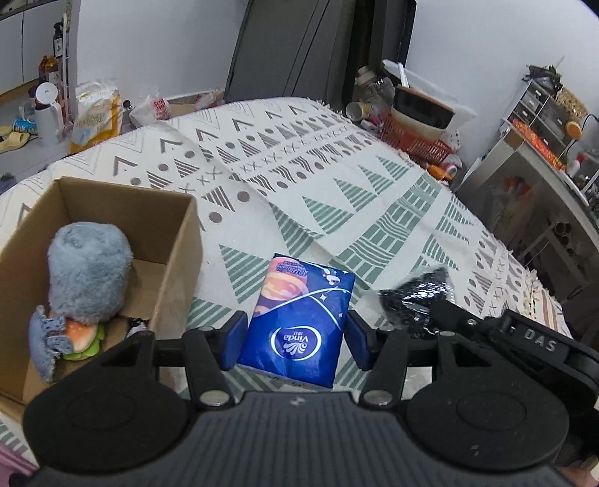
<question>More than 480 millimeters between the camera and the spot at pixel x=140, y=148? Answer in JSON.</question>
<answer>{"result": false}</answer>
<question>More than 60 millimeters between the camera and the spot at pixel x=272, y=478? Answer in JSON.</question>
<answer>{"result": false}</answer>
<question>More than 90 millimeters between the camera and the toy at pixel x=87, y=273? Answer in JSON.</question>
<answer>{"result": true}</answer>
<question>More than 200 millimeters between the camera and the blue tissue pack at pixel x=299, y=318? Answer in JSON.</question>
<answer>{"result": false}</answer>
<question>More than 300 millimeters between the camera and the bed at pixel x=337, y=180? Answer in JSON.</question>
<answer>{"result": true}</answer>
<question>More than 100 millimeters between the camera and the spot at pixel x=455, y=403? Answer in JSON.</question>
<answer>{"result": false}</answer>
